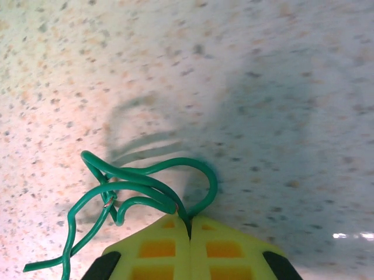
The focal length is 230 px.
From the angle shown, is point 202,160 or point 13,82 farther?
point 13,82

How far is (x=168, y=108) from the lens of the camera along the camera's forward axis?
0.292 feet

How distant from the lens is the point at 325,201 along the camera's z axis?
0.079 metres

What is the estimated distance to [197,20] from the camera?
0.079 meters

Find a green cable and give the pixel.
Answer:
(140, 186)

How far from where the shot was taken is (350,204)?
3.00 inches

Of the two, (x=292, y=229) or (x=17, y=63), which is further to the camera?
(x=17, y=63)

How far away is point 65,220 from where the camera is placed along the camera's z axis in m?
0.118

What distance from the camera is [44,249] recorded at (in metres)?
0.127

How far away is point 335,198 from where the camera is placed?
7.7 centimetres

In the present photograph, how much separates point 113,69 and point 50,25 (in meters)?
0.036

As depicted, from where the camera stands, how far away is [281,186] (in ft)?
0.269

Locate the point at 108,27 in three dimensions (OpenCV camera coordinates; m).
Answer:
(-0.031, -0.046, 0.090)

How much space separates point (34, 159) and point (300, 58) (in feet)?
0.418

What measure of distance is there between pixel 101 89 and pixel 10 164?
7.4 centimetres

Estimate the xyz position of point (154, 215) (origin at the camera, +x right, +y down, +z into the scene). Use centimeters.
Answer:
(-1.5, 3.2, 10.1)

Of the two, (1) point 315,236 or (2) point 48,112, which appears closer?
(1) point 315,236

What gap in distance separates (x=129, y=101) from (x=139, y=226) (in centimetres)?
5.6
